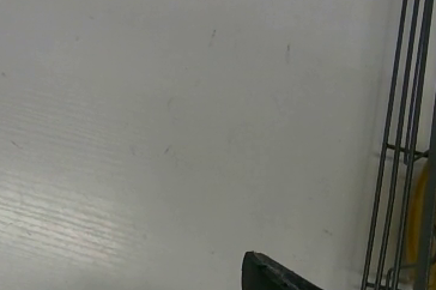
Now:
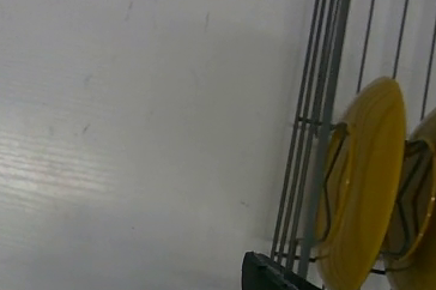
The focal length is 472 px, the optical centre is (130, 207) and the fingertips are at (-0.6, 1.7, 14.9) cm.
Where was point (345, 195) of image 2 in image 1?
out of view
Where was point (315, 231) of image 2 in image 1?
[407, 261]
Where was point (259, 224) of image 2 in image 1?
[345, 254]
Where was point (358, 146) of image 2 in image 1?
out of view
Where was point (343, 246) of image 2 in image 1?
out of view
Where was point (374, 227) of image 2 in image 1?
out of view
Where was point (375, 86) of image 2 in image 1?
out of view
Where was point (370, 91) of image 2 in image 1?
out of view
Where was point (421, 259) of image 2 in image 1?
out of view
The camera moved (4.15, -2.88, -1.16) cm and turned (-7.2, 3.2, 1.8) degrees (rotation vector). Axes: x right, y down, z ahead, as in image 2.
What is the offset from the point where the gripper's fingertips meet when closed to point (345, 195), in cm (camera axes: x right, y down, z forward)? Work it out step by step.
Same point in image 1: out of view, so can't triangulate
Depth by eye ≈ 27.9 cm
Right of the camera = (x - centre x) × depth / focal length = (345 - 130) × 27.9 / 472 = 12.7 cm
Down from the camera = (y - centre y) × depth / focal length = (195 - 207) × 27.9 / 472 = -0.7 cm
From the fingertips = (right, down, depth) - fingertips = (12.7, -0.7, 27.9) - (-0.6, 1.7, 14.9) = (13.3, -2.4, 13.0) cm
Is that point where the fingertips would close? no
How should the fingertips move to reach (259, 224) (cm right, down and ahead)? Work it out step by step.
Same point in image 1: (345, 254)
Lens distortion: small
Corrected for the turn = (345, 254) rotated by (7.2, -3.2, -1.8) degrees = (314, 188)
Shift in x = 314 - 259 = 55 px
Pixels from centre = 314 - 130 = 184 px
Depth = (focal length × move right - pixels from centre × move ahead) / shift = (472 × 4.15 - 184 × (-1.16)) / 55 = (1958.8 - (-213.44)) / 55 = 2172.24 / 55 = 39.5 cm
Right of the camera = (x - centre x) × depth / focal length = (259 - 130) × 39.5 / 472 = 10.8 cm
Down from the camera = (y - centre y) × depth / focal length = (224 - 207) × 39.5 / 472 = 1.4 cm
From the fingertips = (right, down, depth) - fingertips = (10.8, 1.4, 39.5) - (-0.6, 1.7, 14.9) = (11.4, -0.3, 24.6) cm
Is that point where the fingertips would close? no
